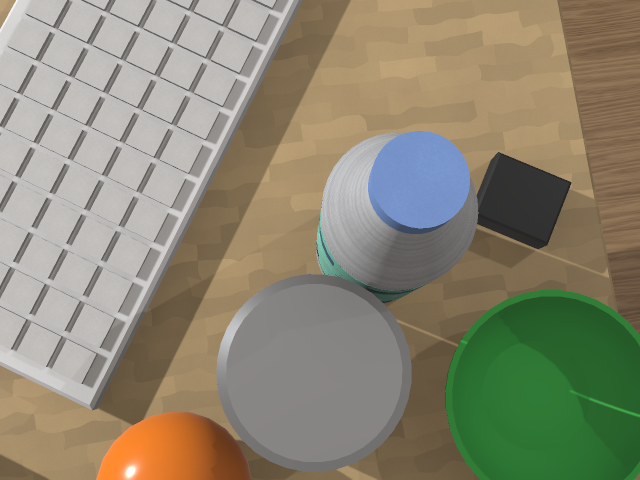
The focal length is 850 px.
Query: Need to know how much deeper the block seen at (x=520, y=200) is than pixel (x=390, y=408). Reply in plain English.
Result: 4.1 inches farther.
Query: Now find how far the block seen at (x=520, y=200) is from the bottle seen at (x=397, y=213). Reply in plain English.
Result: Looks like 7.1 inches.
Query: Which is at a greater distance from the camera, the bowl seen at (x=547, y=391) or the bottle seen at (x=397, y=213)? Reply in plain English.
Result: My answer is the bowl.
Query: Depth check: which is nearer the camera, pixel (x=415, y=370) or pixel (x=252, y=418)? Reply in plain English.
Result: Going with pixel (x=252, y=418).
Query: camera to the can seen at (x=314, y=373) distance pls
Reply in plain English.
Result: It's about 12.5 inches away.
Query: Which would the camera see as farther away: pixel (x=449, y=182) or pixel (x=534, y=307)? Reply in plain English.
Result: Pixel (x=534, y=307), it's more distant.
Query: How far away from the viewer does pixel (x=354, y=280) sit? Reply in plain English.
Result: Roughly 13.1 inches from the viewpoint.
